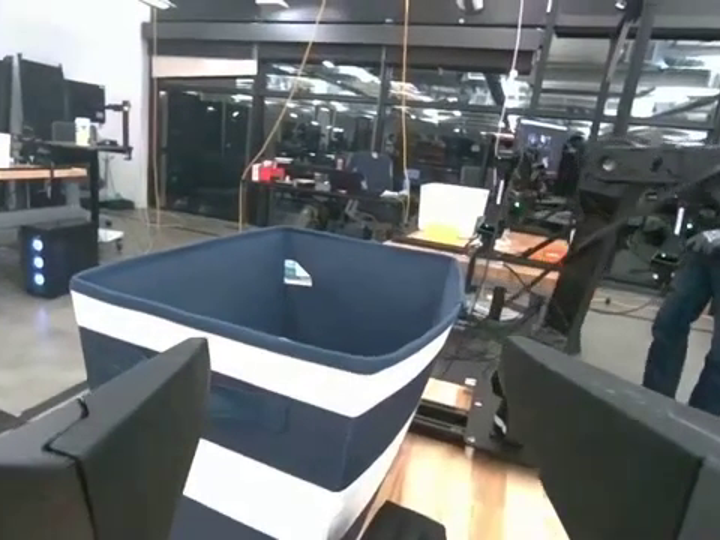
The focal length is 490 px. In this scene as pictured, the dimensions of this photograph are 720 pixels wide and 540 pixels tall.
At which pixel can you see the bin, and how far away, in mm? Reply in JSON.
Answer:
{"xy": [284, 360], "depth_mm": 319}

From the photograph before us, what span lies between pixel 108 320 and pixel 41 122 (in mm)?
4473

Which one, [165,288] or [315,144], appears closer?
[165,288]

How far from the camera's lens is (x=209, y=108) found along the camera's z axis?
17.707ft

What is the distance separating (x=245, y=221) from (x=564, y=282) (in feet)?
16.673

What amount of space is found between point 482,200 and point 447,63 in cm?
298.6

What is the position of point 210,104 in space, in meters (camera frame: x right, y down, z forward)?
(-1.696, -1.881, 5.385)

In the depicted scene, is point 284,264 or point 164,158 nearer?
point 284,264

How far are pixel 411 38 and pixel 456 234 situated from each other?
318.4cm

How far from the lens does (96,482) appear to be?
5.8 cm

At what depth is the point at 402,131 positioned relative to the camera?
5.056m

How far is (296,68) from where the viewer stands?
521.3 cm

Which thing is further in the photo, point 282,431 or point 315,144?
point 315,144

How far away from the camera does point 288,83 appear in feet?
17.229

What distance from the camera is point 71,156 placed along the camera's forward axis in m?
3.834

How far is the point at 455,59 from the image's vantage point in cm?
487.8

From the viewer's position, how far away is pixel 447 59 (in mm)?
4887

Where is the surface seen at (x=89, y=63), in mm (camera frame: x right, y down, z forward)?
(-2777, -2120, 4744)
